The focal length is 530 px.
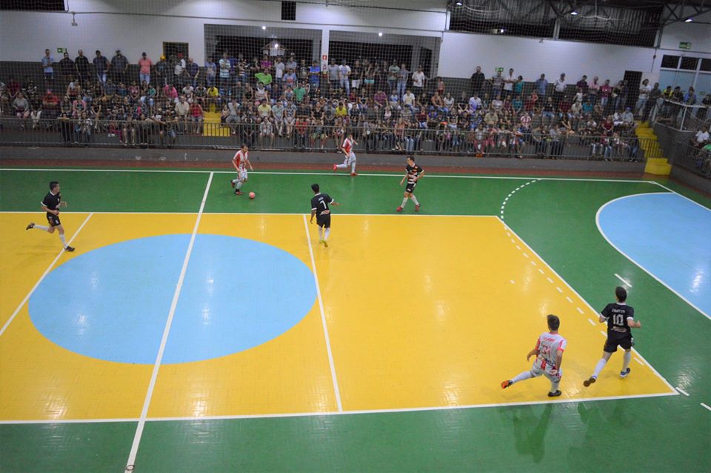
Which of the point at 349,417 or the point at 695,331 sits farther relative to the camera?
the point at 695,331

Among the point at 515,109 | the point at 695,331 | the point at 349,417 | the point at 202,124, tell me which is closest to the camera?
the point at 349,417

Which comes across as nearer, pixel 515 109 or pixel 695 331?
pixel 695 331

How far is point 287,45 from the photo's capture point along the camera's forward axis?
25.9 m

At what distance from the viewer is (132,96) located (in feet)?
75.0

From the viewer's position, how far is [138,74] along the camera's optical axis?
2453 centimetres

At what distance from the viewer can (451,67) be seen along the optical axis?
26.7 metres

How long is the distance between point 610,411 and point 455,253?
235 inches

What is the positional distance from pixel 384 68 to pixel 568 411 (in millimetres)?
21143

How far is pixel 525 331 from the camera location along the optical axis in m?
10.4

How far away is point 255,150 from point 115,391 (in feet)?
47.0

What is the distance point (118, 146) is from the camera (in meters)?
20.6

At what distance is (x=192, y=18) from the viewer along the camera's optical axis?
957 inches

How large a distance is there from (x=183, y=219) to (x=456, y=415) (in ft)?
32.3

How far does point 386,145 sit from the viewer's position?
2241cm

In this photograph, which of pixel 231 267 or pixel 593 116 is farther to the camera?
pixel 593 116

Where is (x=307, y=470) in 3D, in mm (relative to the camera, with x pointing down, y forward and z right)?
(3044, 6887, -622)

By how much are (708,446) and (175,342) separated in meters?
8.58

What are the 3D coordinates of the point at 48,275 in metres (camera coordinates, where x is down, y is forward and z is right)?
(0.84, 11.38, -6.61)

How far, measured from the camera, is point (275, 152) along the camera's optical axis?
21234 millimetres

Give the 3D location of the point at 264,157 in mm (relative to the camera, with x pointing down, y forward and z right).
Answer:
(-3161, 21188, -3636)

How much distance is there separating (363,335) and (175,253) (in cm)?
545

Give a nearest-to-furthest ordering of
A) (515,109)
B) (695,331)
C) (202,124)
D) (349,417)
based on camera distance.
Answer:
(349,417) → (695,331) → (202,124) → (515,109)
